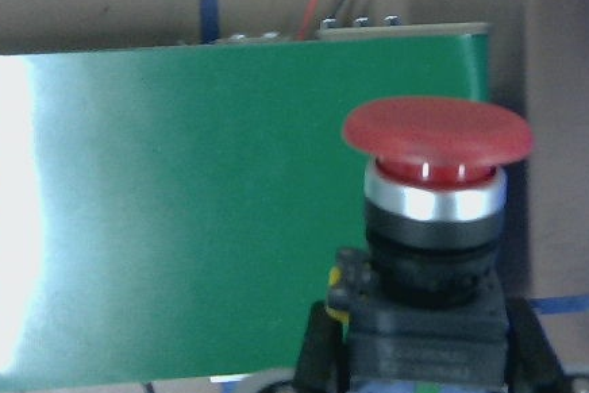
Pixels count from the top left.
How long is the red mushroom-capped push button in actual size?
3.9 centimetres.
Camera-to-red mushroom-capped push button range?
12.9 centimetres.
